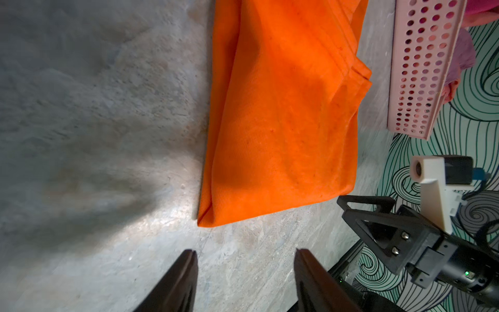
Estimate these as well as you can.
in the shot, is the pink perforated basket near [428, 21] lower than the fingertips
No.

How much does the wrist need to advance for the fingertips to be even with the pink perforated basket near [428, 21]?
Approx. 27.6 cm.

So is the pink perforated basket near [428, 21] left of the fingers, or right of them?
Right!

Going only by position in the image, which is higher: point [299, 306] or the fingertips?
The fingertips.

